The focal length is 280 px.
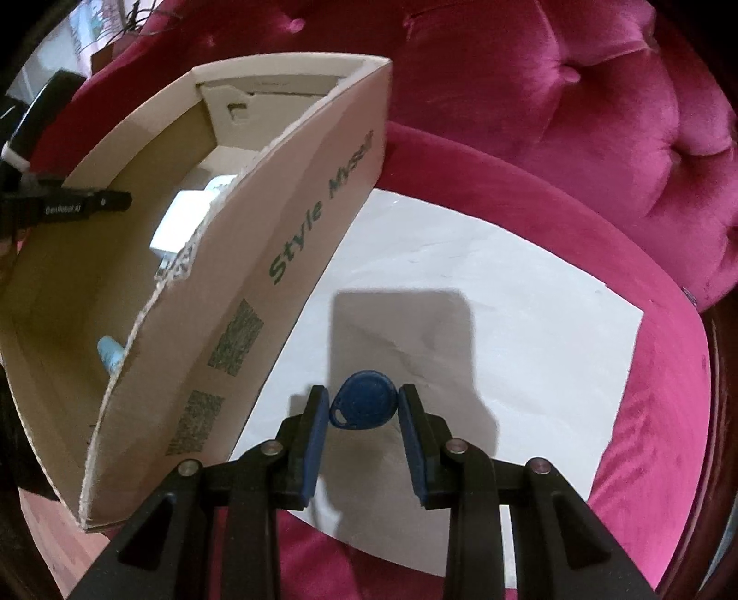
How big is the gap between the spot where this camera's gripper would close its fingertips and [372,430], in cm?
4.7

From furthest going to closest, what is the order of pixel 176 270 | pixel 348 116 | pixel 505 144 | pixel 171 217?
pixel 505 144
pixel 171 217
pixel 348 116
pixel 176 270

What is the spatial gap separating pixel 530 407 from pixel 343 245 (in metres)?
0.180

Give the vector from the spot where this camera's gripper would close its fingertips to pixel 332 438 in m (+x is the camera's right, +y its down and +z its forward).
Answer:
(-0.021, 0.036, 0.033)

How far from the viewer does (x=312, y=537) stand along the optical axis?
138 millimetres

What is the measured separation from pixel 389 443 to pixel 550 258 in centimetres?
19.7

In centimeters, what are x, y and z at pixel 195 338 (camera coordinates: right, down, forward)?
(-6.2, 0.7, 9.1)

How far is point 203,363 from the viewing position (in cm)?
10.0

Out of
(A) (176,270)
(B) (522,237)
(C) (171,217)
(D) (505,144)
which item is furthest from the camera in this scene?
(D) (505,144)

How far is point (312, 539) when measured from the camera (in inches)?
5.42

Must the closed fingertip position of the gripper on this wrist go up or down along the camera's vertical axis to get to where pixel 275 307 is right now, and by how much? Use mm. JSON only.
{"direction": "up", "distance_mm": 43}

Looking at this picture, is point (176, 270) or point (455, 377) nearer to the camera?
point (176, 270)

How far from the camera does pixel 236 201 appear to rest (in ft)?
0.279

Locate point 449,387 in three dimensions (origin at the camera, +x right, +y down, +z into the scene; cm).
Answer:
(5.5, 4.3, 17.3)

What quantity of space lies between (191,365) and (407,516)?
14.7 centimetres

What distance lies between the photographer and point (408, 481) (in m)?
0.152

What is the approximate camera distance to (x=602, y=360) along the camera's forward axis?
17.0cm

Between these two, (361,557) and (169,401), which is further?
(361,557)

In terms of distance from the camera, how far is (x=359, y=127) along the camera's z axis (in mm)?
146

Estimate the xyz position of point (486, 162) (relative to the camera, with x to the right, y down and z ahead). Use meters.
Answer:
(0.139, -0.178, 0.265)

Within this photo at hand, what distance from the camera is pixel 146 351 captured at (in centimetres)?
6.9

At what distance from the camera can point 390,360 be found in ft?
0.590

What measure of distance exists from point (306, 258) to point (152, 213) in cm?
21.7

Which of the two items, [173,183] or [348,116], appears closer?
[348,116]

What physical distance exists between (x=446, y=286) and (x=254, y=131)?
247mm

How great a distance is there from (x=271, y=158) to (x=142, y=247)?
0.221 m

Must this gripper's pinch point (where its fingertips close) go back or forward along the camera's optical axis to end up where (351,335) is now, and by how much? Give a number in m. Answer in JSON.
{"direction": "forward", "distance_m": 0.057}
